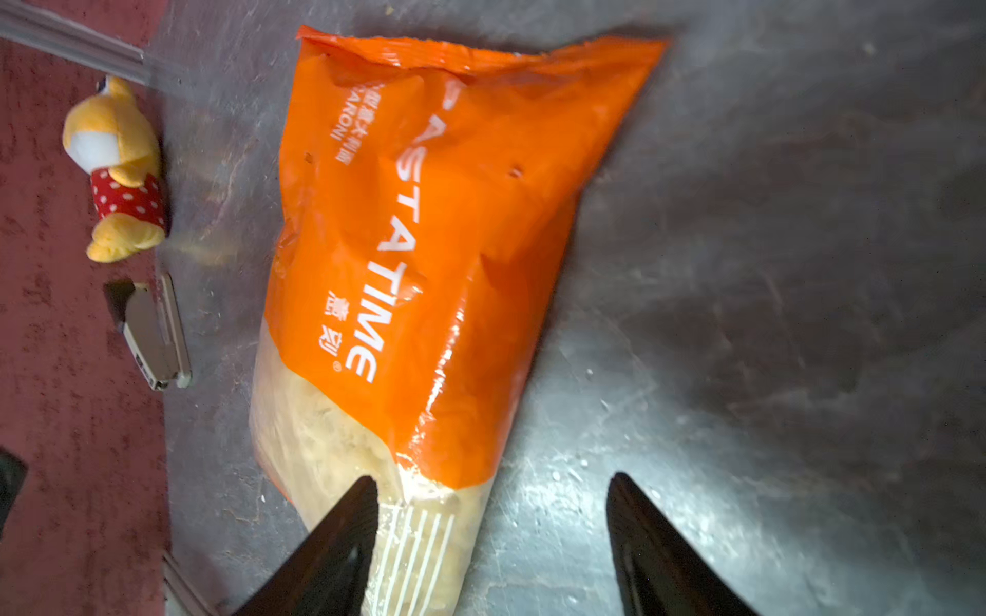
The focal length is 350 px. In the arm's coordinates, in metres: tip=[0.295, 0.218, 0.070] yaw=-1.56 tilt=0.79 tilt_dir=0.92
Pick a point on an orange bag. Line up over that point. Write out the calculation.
Orange bag: pixel (443, 146)
Spot straight below the gripper: (572, 429)
Error right in the image ≈ -0.031 m
Error up in the image ≈ 0.101 m
Image right, in the arm's axes = (cos(yaw), sin(yaw)) = (cos(-1.56), sin(-1.56)) = (0.011, -1.000)
Image up, in the arm's axes = (-sin(yaw), cos(yaw)) = (1.000, 0.011)
Move = error right × image right + error up × image up = -0.031 × (0.011, -1.000) + 0.101 × (1.000, 0.011) = (0.101, 0.032) m
Goal = tip + move = (0.295, 0.218) + (0.101, 0.032) = (0.396, 0.250) m
Distance to move = √(0.101² + 0.032²) = 0.106 m
Already lined up (within 0.02 m)? 0.106 ≥ 0.02, so no
